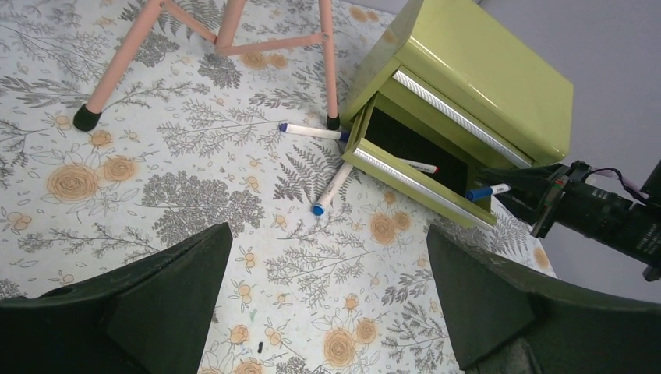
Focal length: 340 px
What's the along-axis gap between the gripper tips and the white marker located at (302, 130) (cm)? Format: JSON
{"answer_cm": 28.7}
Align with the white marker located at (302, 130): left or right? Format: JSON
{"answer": "left"}
